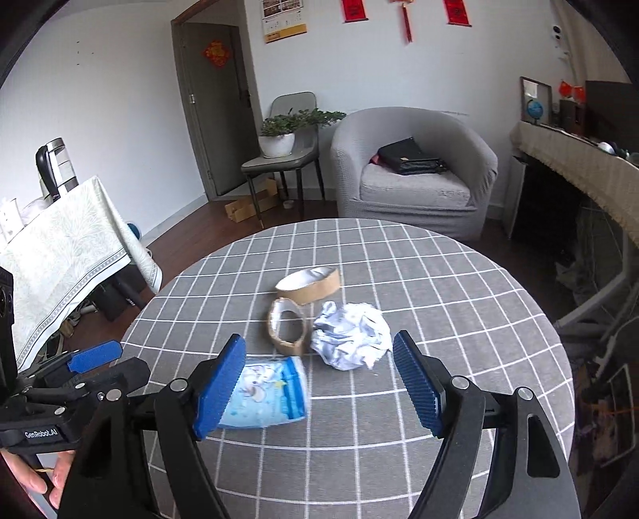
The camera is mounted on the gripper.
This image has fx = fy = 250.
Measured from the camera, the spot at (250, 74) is 132.5 cm away.
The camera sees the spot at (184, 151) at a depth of 186.2 cm.
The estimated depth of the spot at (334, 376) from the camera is 17.8 cm.
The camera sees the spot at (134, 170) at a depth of 145.8 cm.
